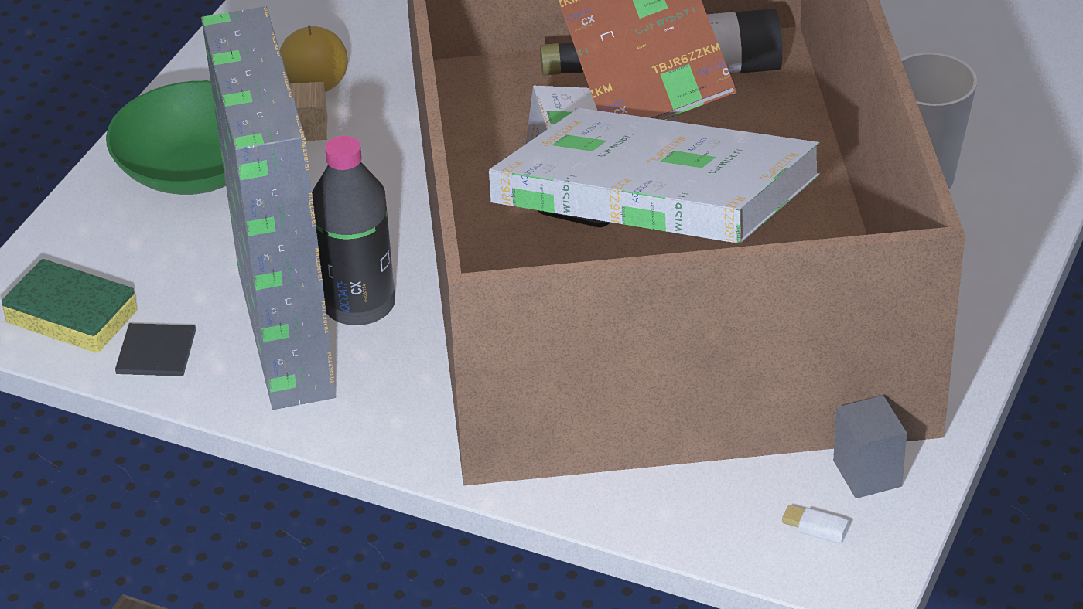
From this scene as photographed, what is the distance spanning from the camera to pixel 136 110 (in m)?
2.411

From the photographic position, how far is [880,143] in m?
2.189

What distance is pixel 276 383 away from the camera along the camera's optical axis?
2.128 meters

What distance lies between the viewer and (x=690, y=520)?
2037 millimetres

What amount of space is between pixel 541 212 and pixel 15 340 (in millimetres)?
487

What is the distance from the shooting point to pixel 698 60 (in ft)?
7.235

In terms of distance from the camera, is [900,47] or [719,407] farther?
[900,47]

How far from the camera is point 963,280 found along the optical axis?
2245 mm

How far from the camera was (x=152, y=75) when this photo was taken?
11.903ft

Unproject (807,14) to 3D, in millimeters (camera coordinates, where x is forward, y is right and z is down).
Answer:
(2488, 261, -285)

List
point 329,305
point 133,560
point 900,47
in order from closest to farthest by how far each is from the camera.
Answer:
point 329,305, point 900,47, point 133,560

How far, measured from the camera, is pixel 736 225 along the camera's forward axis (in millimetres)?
1971

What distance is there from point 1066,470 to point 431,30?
0.994 m

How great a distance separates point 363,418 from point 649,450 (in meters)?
0.248

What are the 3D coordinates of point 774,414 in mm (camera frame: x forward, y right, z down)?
(2059, 190, 90)

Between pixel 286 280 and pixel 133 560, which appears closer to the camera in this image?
pixel 286 280

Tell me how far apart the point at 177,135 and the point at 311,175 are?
5.67 inches
